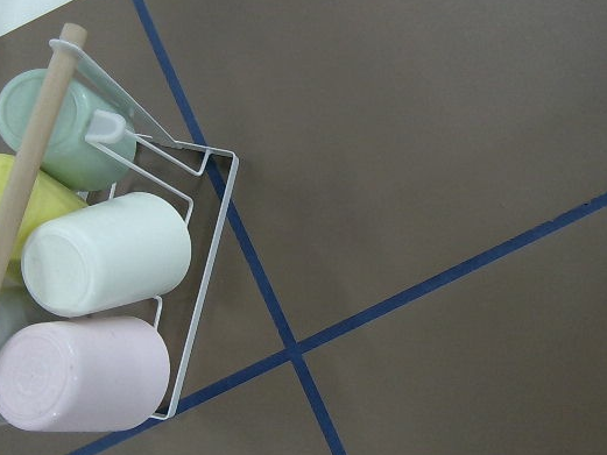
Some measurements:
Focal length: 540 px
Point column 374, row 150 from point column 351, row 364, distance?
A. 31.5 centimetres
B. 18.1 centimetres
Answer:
B.
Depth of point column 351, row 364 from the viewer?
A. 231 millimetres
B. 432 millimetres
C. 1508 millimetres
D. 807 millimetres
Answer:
B.
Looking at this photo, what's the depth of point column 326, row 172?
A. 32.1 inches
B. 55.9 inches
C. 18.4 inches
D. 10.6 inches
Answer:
C.
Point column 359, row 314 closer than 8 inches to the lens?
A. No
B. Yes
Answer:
A.
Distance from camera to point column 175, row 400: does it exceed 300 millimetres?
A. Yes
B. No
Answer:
A.
